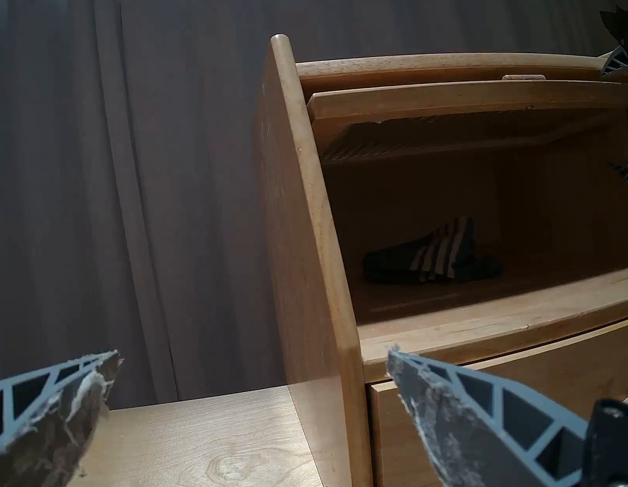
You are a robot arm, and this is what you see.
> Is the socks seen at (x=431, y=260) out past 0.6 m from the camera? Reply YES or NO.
NO
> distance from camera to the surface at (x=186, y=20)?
104.8 cm
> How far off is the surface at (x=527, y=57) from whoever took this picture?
32.7 cm
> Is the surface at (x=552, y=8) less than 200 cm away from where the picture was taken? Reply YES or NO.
YES
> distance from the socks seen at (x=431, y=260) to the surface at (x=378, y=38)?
104.0 cm
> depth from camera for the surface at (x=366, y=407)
22.3 cm
